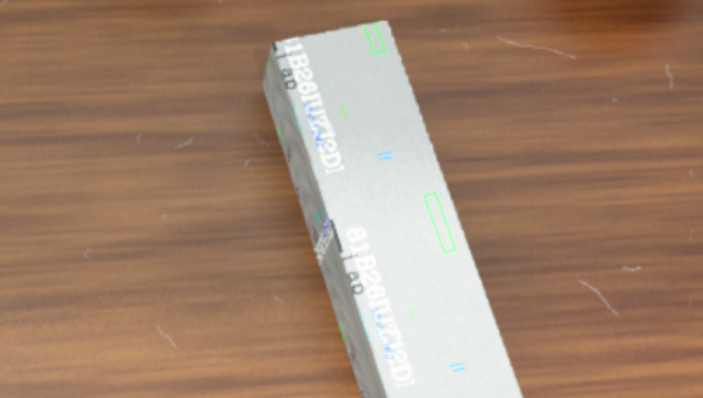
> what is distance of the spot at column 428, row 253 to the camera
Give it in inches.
I'd estimate 19.6 inches.
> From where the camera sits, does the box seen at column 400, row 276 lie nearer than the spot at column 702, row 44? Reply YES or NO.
YES
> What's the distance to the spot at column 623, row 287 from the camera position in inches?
Roughly 21.5 inches from the viewpoint.
